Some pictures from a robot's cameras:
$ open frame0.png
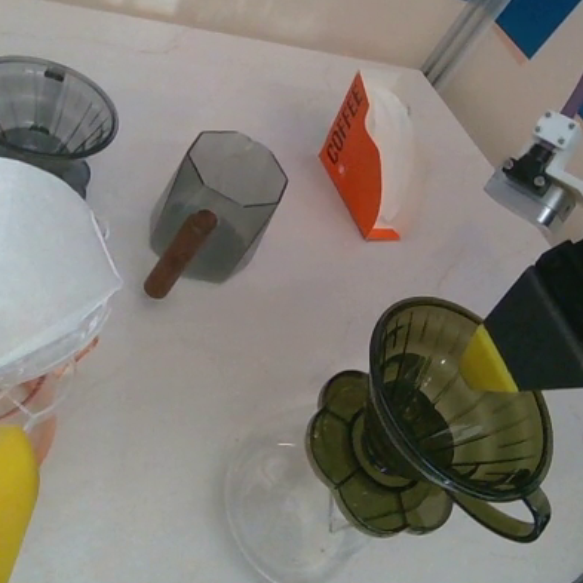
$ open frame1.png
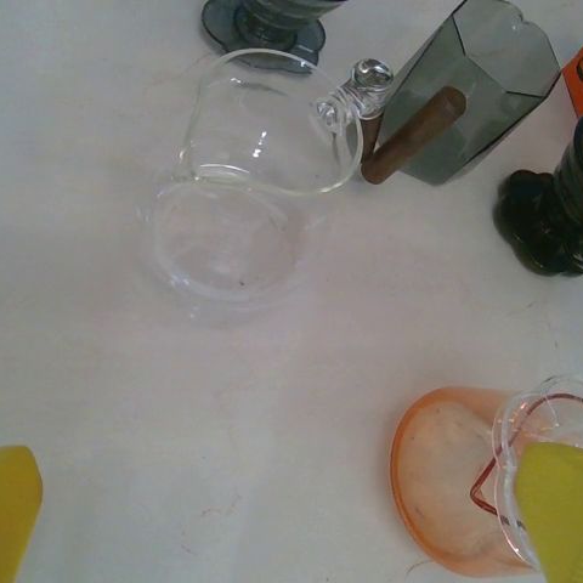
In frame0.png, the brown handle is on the left.
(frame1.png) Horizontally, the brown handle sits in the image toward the right.
